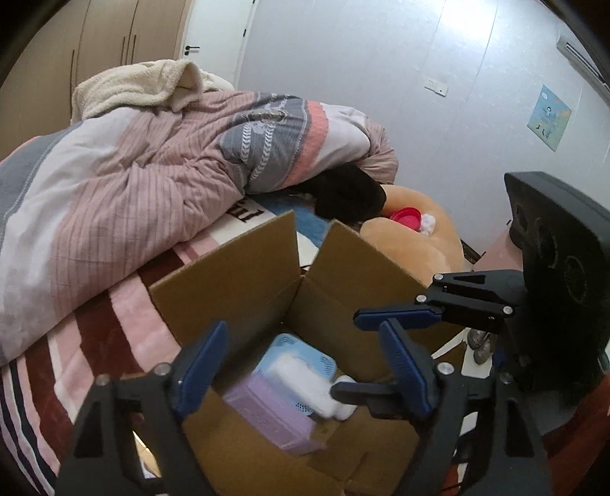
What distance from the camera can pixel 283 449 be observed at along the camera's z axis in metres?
0.20

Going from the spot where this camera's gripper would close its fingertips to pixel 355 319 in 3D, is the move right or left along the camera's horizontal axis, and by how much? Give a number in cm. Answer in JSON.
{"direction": "right", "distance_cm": 3.6}

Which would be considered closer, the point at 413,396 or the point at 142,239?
the point at 413,396

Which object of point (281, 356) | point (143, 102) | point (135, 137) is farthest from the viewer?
point (143, 102)

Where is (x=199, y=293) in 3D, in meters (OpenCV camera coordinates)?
(-0.069, 0.023, 0.143)

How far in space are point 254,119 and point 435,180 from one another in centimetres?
159.8

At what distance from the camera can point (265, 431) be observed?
20.0cm

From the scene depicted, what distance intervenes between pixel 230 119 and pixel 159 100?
0.30 metres

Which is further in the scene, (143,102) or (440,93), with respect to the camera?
(440,93)

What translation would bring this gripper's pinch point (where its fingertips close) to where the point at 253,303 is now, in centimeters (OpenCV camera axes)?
(-4.3, 0.4, 6.2)

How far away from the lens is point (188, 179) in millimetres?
345

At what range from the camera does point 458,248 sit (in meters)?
0.45

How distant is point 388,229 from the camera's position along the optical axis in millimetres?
429

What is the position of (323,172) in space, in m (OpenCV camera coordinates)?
(0.041, -0.186, 0.483)

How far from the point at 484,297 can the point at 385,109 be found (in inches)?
73.42

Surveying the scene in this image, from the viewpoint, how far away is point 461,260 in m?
0.43

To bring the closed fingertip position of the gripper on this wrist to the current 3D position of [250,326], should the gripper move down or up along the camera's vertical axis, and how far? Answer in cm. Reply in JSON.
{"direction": "down", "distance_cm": 3.0}

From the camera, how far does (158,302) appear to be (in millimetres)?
118

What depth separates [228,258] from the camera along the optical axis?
0.15 metres

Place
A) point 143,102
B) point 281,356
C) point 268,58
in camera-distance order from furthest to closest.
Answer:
point 268,58
point 143,102
point 281,356

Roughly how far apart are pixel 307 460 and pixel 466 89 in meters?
1.97

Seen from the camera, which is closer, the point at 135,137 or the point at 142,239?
the point at 142,239

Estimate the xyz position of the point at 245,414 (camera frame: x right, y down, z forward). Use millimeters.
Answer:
(-62, 166, 204)

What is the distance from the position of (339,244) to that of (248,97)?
62.7 centimetres

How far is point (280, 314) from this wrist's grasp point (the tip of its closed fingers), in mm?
144

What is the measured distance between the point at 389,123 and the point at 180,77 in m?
1.57

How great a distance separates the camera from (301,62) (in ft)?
5.37
